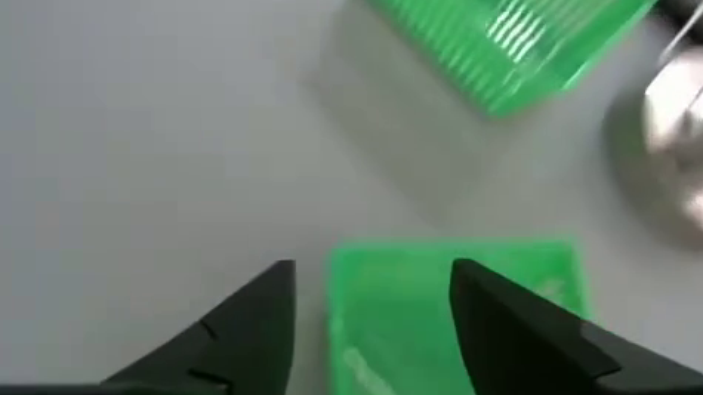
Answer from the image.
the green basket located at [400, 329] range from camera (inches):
9.3
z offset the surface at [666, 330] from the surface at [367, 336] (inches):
1.5
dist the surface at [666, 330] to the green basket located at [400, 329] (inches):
6.1
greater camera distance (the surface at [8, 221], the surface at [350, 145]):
surface at [350, 145]
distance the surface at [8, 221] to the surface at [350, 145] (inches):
6.5
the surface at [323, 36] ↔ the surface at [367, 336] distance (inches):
6.6
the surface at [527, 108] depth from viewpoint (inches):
11.7
